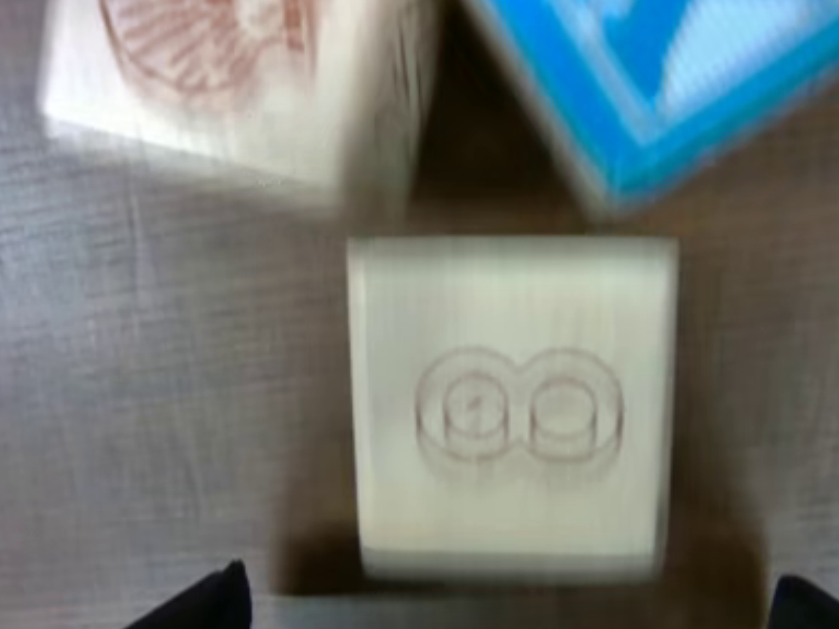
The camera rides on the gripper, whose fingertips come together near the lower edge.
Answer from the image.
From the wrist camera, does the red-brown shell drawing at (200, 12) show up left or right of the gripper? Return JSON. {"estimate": "left"}
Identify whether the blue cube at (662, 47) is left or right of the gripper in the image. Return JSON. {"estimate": "right"}
